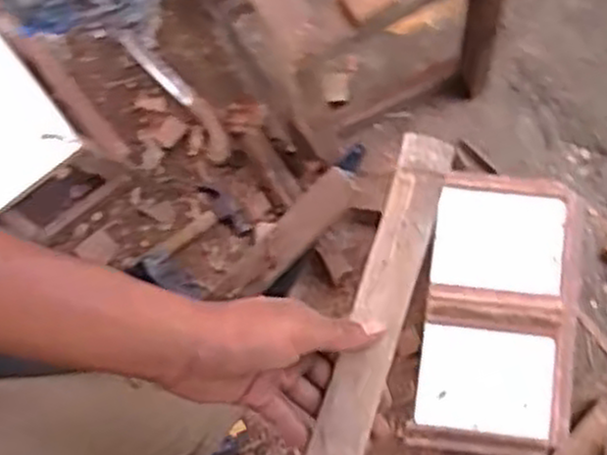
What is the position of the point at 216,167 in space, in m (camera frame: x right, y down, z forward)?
(-0.156, -0.109, 1.451)

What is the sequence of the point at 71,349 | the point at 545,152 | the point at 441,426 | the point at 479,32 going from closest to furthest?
the point at 71,349 < the point at 441,426 < the point at 479,32 < the point at 545,152

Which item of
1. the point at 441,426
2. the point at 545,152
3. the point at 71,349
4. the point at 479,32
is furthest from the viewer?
the point at 545,152

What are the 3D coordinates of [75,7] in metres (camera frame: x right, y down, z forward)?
(-0.428, -0.417, 1.557)

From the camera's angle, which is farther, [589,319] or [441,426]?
[589,319]

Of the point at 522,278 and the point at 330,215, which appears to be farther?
the point at 330,215

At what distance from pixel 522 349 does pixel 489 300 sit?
82mm

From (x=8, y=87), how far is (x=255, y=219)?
43.9 centimetres

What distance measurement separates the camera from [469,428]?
0.976 metres

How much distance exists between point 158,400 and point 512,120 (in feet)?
3.106

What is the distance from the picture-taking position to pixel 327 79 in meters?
1.441

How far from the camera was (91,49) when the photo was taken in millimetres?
1550

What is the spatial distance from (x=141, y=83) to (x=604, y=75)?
87.4cm

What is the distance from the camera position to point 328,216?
1.332m

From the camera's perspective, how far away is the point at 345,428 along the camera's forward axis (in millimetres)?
494

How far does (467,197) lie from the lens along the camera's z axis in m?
1.067

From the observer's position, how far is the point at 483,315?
99.7cm

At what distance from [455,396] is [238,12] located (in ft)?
2.837

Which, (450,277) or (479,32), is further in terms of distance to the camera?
(479,32)

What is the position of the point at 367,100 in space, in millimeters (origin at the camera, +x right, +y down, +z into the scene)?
(117, -231, 1419)

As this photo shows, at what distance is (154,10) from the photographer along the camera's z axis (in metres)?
1.547

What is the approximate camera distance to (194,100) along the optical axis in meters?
1.481

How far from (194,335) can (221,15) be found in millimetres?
1152
